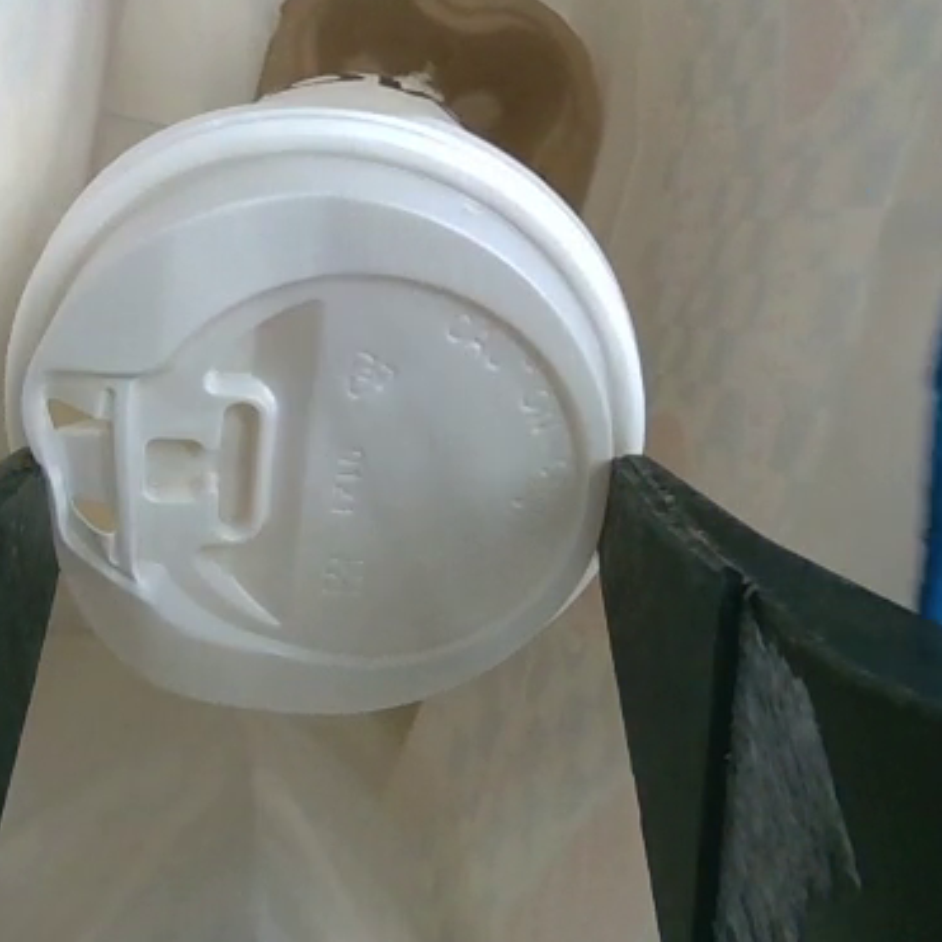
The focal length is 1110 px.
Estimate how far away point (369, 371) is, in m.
0.138
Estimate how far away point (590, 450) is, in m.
0.142
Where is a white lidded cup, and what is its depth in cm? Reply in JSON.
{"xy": [323, 399], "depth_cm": 13.9}
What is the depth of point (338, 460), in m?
0.143
